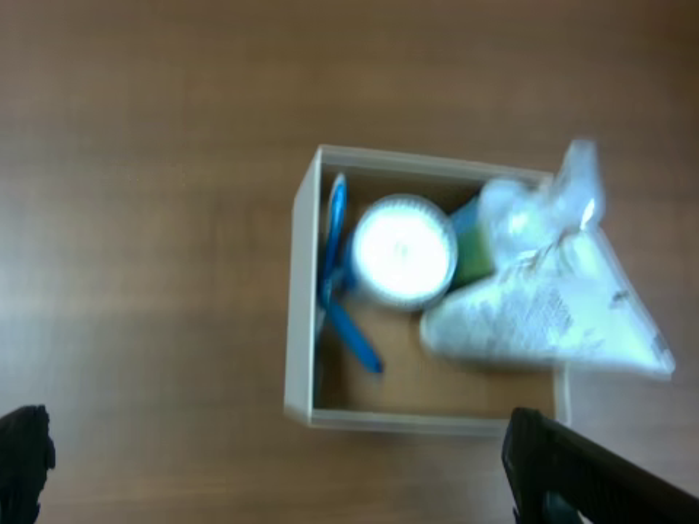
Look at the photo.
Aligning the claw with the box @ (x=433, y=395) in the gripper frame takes 13.3 centimetres right and 21.4 centimetres down.
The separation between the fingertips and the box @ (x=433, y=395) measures 35.5 centimetres.
